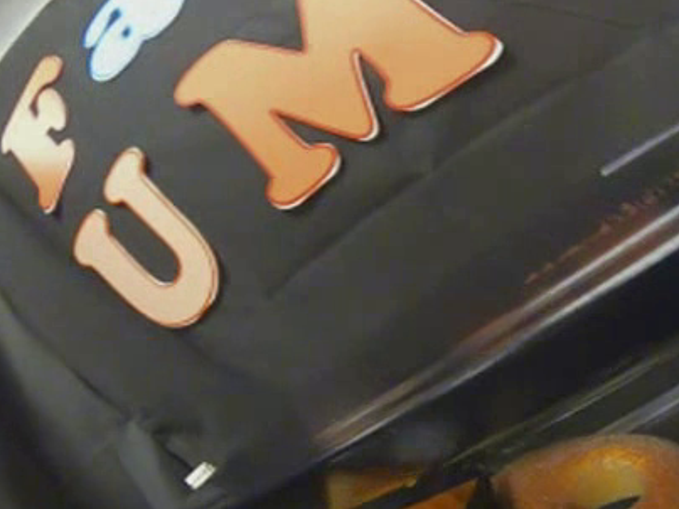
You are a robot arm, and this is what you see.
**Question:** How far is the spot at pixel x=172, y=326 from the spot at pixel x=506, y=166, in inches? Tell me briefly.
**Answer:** Around 20.9 inches, point to point.

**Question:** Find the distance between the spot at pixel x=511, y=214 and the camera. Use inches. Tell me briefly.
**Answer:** 19.7 inches from the camera.

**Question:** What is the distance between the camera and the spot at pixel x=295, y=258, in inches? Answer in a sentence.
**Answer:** It's 24.6 inches away.

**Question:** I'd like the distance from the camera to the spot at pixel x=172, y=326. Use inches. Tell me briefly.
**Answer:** 30.0 inches, roughly.

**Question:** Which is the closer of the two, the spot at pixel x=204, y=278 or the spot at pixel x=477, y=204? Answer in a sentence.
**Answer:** The spot at pixel x=477, y=204 is nearer the lens.

